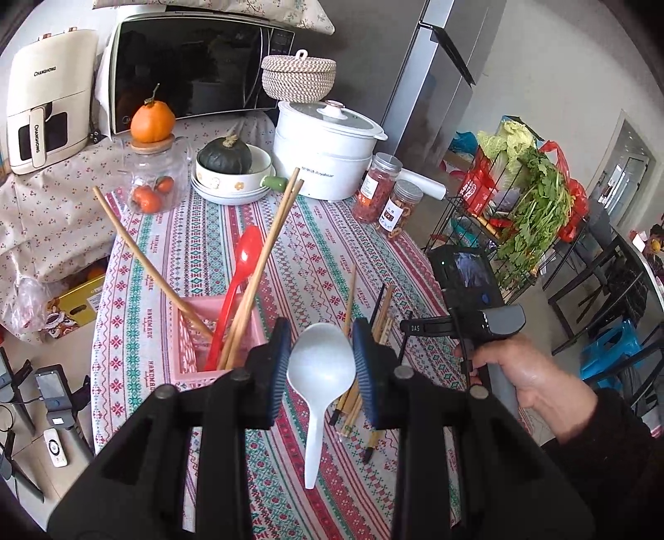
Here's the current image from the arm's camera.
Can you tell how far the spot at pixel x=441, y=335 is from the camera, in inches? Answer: 9
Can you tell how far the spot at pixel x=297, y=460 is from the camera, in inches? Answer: 8
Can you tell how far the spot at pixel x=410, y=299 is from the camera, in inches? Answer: 16
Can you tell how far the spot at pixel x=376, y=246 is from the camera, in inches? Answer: 20
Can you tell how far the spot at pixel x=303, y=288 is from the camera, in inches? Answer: 15
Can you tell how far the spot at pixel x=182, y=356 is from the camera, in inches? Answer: 7
